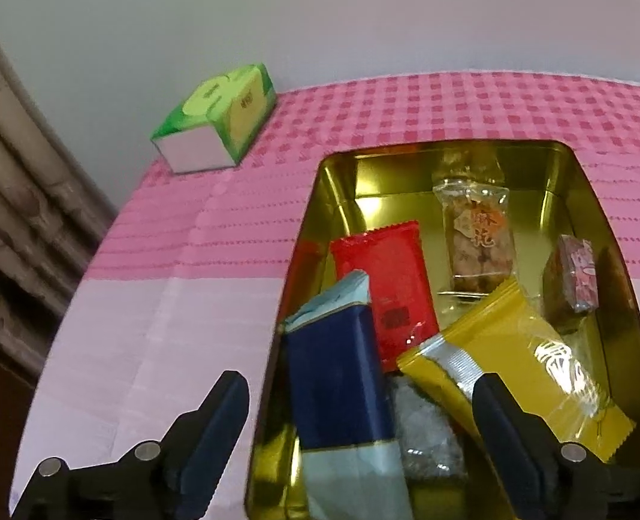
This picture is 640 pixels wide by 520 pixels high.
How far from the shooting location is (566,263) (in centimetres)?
16.9

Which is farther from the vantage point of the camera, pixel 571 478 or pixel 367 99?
pixel 367 99

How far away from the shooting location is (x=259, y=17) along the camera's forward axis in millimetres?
387

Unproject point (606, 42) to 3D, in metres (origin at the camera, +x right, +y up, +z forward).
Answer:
(0.334, 0.274, 0.284)

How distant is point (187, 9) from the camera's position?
0.385 meters

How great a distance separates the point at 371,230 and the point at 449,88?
237mm

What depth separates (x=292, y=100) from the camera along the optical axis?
437 mm

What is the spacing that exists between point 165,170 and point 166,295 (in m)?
0.208

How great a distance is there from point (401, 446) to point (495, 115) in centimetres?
31.4

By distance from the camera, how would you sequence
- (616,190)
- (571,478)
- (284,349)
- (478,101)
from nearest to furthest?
(571,478)
(284,349)
(616,190)
(478,101)

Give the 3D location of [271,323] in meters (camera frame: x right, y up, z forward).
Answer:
(-0.032, -0.042, 0.241)

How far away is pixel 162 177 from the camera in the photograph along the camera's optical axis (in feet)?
1.365

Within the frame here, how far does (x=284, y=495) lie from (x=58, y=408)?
9.50 inches

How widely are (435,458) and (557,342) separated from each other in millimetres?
75

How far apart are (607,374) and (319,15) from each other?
1.484 feet

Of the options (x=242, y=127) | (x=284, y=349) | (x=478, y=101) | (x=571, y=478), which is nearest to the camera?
(x=571, y=478)

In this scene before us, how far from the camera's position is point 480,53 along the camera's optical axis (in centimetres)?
36.1

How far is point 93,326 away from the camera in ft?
0.974

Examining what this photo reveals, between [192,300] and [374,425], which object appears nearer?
[374,425]

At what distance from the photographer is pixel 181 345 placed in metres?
0.253

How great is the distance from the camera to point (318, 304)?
172mm

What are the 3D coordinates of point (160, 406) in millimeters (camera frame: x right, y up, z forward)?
(-114, -100, 225)

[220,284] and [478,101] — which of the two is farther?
[478,101]
